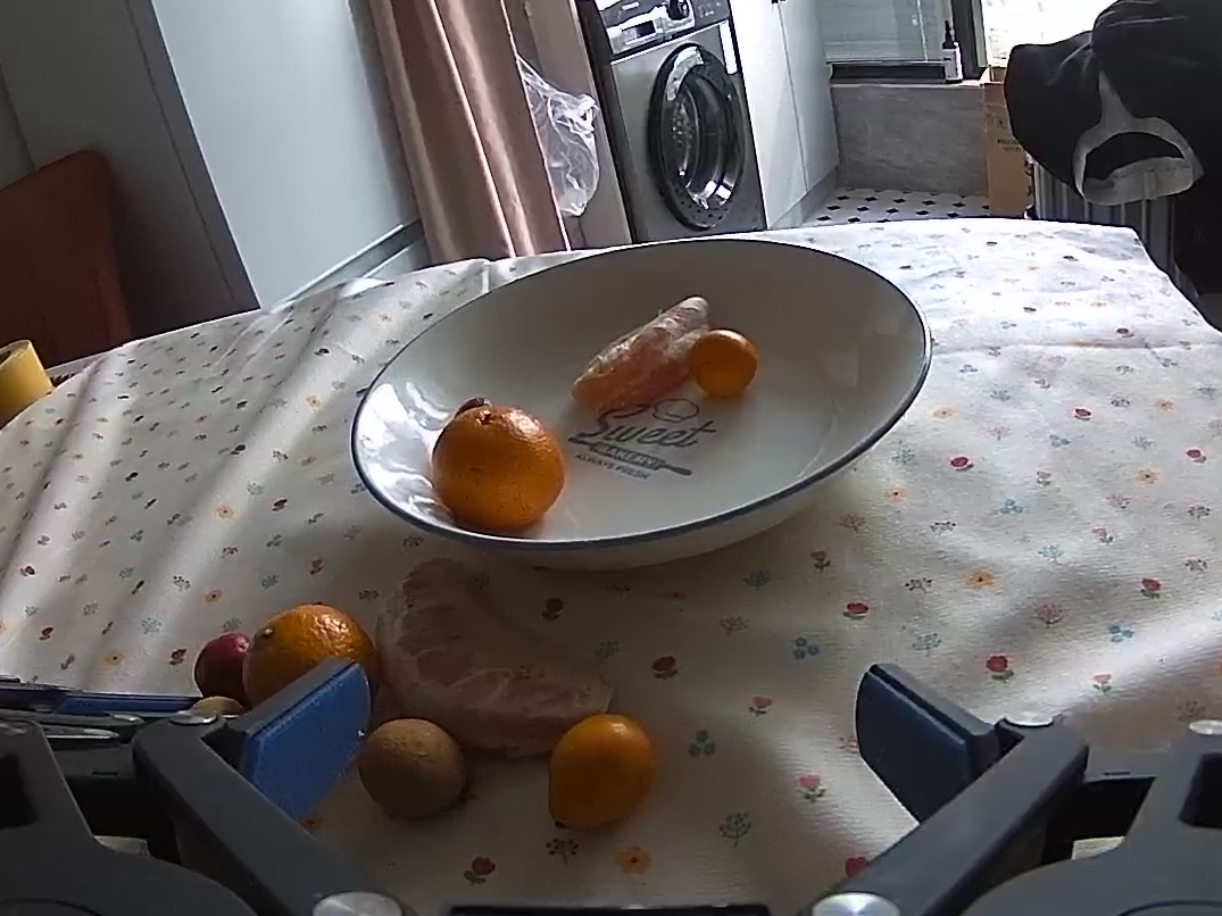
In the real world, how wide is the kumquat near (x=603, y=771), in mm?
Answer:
About 24 mm, judging by the image.
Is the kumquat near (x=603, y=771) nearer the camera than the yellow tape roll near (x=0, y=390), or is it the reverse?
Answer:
The kumquat.
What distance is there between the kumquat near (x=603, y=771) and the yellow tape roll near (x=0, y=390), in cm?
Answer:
About 53.9 cm.
